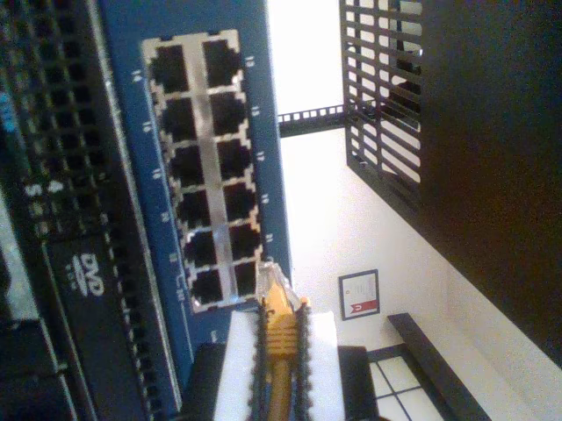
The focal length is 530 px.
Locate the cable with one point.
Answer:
(279, 352)

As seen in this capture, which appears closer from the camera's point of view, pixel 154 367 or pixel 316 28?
pixel 154 367

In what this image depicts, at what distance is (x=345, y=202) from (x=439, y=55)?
3285 millimetres

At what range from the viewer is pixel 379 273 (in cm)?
396.1

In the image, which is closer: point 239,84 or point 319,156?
point 239,84

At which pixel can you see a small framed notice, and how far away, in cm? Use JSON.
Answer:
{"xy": [358, 296], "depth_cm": 402.8}

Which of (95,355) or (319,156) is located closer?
(95,355)

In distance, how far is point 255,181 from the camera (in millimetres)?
162

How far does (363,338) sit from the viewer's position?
4227 mm

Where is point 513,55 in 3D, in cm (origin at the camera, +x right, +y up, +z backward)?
(11.9, 8.1, -28.4)

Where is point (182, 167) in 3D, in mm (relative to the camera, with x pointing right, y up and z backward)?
(-30, 12, -155)

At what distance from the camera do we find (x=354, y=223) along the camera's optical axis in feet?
12.200

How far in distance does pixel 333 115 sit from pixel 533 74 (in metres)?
0.673

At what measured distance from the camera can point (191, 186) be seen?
0.158 meters

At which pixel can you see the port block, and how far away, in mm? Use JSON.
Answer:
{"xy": [204, 174], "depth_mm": 157}

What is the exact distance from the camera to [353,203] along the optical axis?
3.655 meters

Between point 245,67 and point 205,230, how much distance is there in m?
0.050

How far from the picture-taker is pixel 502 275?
328 millimetres

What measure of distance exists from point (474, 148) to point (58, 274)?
0.872 ft

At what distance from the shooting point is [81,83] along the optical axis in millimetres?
130
